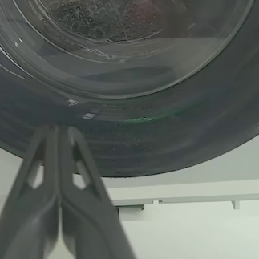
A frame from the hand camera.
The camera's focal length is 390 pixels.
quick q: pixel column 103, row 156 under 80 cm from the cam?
Yes
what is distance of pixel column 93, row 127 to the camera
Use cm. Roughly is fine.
About 45 cm
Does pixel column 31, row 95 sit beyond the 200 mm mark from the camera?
Yes
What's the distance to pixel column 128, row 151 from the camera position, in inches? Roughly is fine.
About 17 in
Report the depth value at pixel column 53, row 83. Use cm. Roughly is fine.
About 45 cm
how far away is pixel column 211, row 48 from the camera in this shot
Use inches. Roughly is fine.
About 17 in
